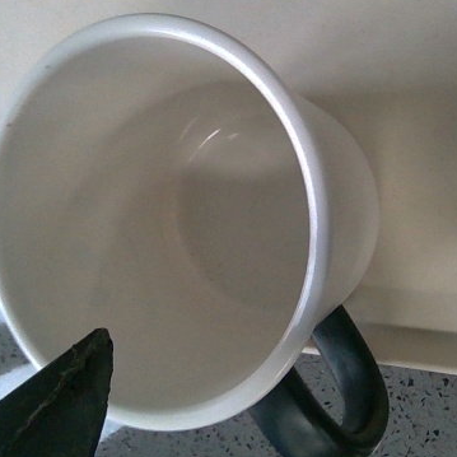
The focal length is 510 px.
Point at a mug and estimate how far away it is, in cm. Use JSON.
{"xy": [175, 204], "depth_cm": 19.7}
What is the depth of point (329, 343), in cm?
15.5
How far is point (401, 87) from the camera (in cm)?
17.0
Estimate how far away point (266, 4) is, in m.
0.18
